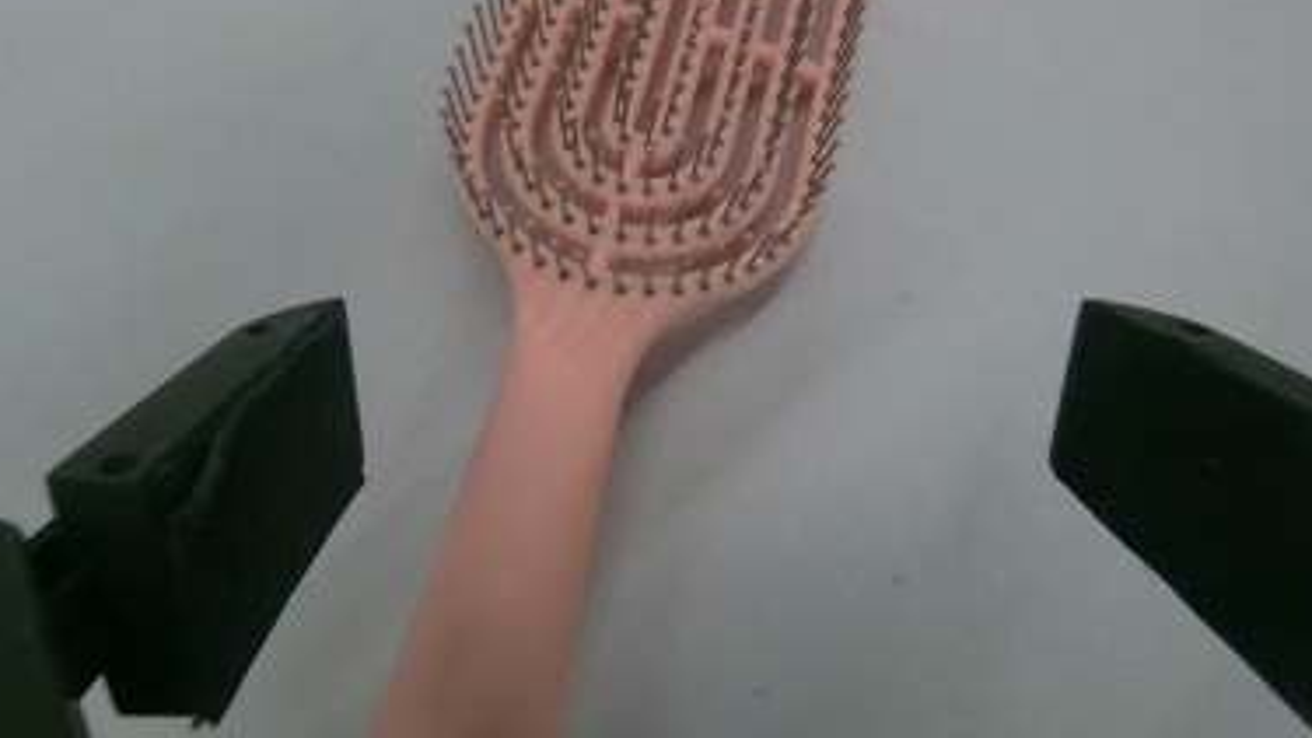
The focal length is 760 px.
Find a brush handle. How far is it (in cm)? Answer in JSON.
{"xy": [481, 676], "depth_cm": 11.2}
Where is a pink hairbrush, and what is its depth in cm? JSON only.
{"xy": [656, 68], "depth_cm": 14.8}
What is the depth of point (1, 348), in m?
0.15
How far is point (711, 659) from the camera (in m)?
0.14
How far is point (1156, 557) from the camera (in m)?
0.08
